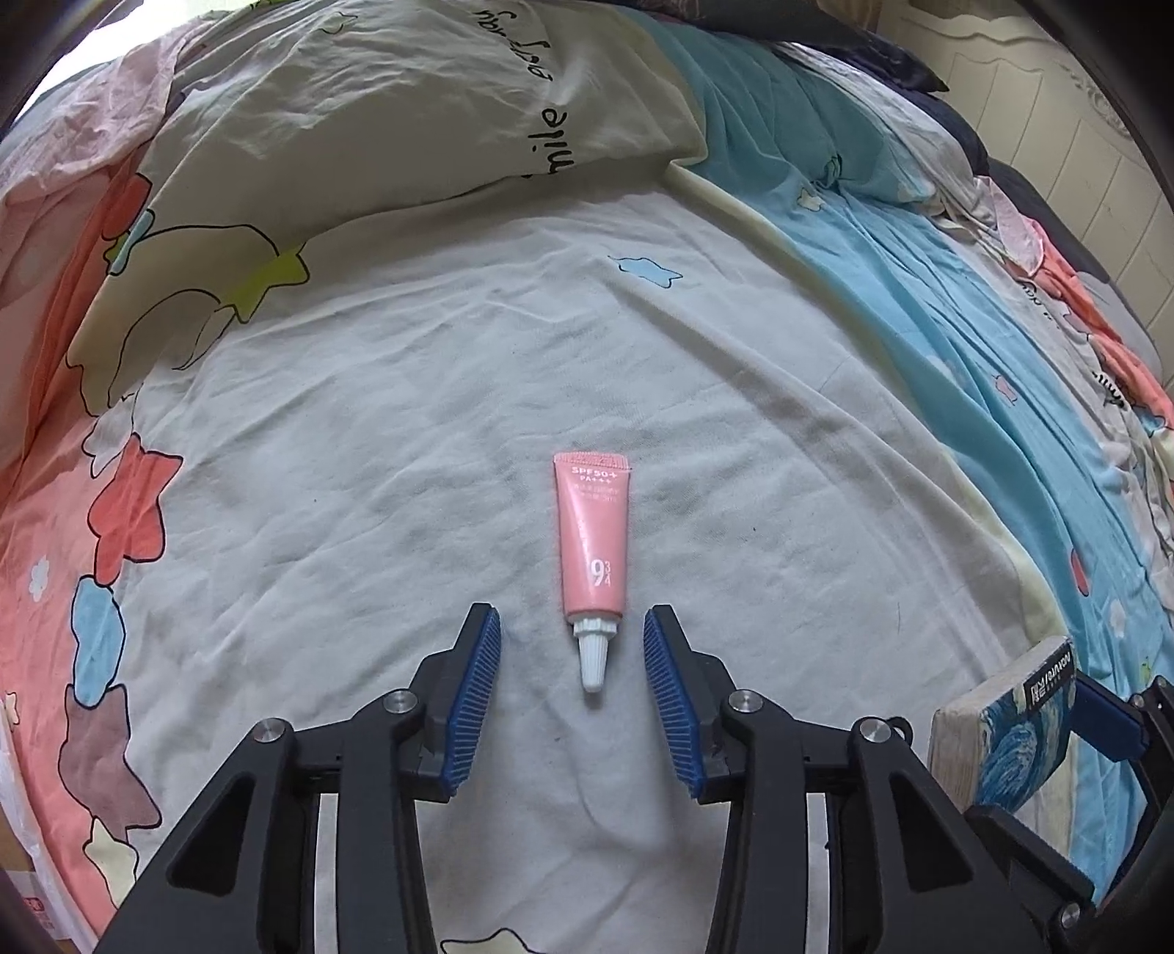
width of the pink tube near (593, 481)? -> about 0.7 inches
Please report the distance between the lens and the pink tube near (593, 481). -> about 5.3 inches
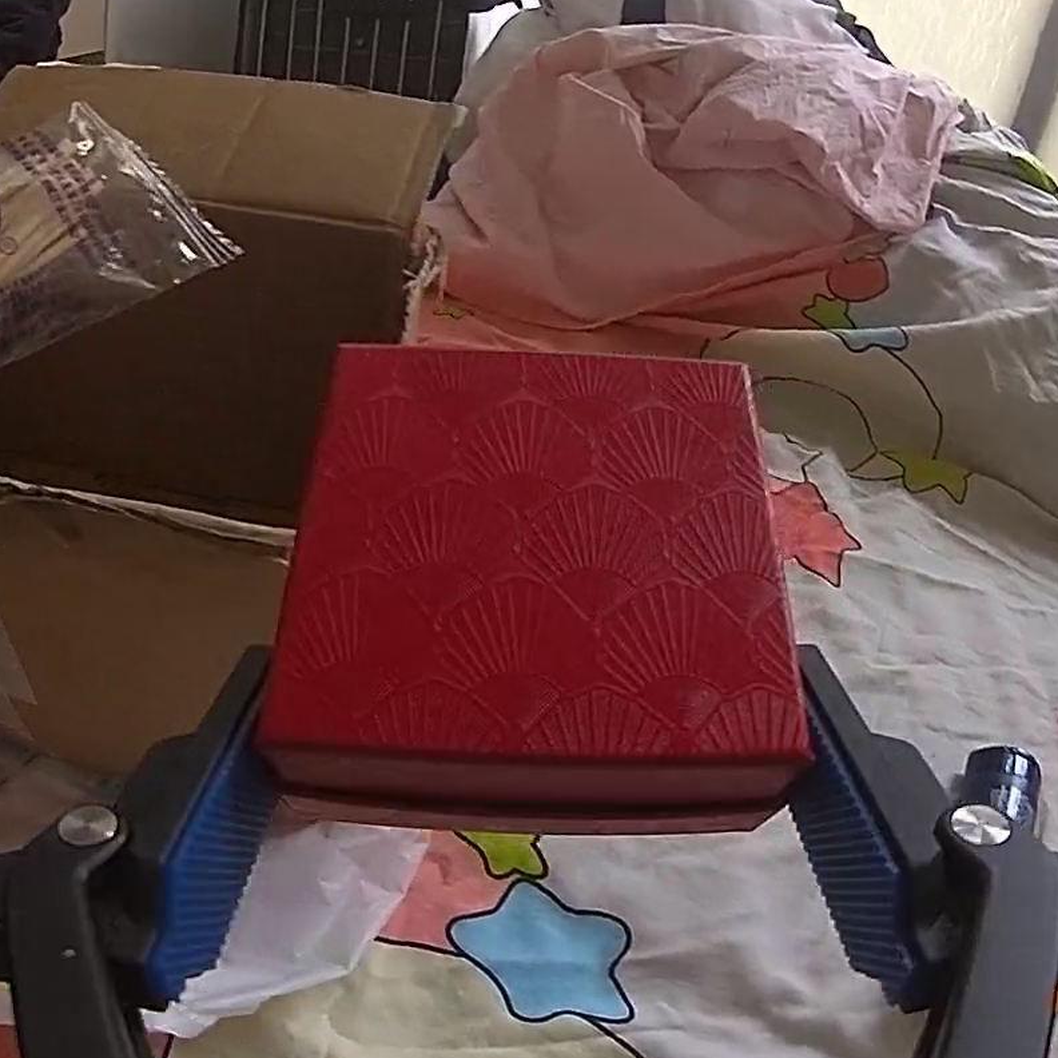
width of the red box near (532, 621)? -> about 2.5 inches
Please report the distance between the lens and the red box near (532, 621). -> about 3.9 inches
